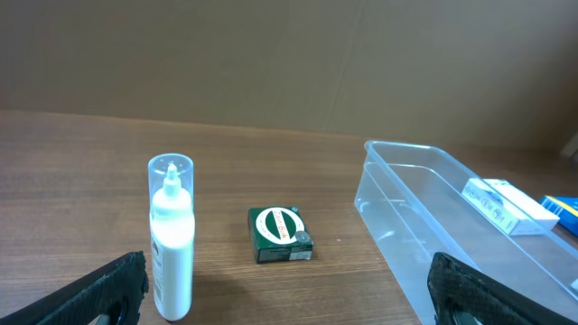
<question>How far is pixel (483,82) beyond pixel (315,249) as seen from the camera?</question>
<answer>Around 32.1 cm deeper.</answer>
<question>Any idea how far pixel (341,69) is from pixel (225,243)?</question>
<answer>That's roughly 41.9 cm.</answer>
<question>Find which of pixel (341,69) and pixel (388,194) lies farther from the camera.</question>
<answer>I'd go with pixel (341,69).</answer>
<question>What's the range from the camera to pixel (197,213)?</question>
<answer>Maybe 36.5 cm.</answer>
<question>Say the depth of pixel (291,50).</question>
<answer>Close to 55.1 cm.</answer>
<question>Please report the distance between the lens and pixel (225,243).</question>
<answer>Roughly 33.1 cm.</answer>
